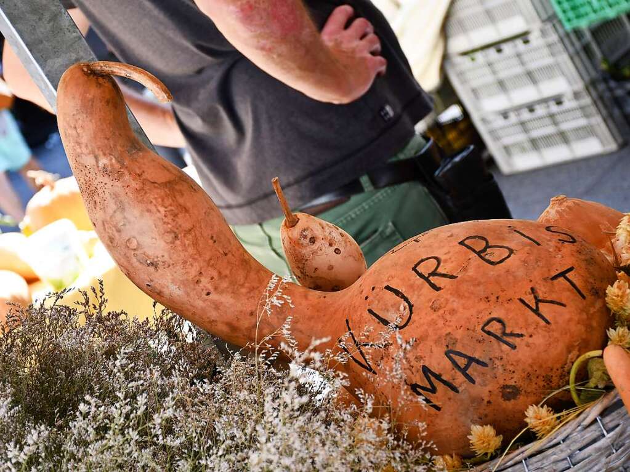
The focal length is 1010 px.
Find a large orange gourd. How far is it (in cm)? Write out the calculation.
Pixel: (416, 289)
Endpoints: (72, 168), (571, 361)
Apparent size = √((571 - 72)² + (361 - 168)²) = 535 px
Real size ≈ 64.0 cm
Depth = focal length · real size / apparent size = 1010 · 64.0 / 535 = 120.8 cm
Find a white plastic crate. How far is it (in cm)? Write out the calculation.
Pixel: (547, 133)
Endpoints: (483, 139), (614, 125)
Apparent size = √((614 - 483)² + (139 - 125)²) = 132 px
Real size ≈ 47.0 cm
Depth = focal length · real size / apparent size = 1010 · 47.0 / 132 = 359.6 cm
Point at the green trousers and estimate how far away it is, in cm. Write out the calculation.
Pixel: (358, 219)
Endpoints: (247, 249), (434, 200)
Apparent size = √((434 - 247)² + (249 - 200)²) = 193 px
Real size ≈ 36.0 cm
Depth = focal length · real size / apparent size = 1010 · 36.0 / 193 = 188.4 cm
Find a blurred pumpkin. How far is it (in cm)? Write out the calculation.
Pixel: (584, 221)
Endpoints: (549, 204), (613, 234)
Apparent size = √((613 - 549)² + (234 - 204)²) = 71 px
Real size ≈ 9.1 cm
Depth = focal length · real size / apparent size = 1010 · 9.1 / 71 = 129.5 cm
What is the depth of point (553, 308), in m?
1.151
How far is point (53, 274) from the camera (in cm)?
243.9
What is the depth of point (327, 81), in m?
1.676
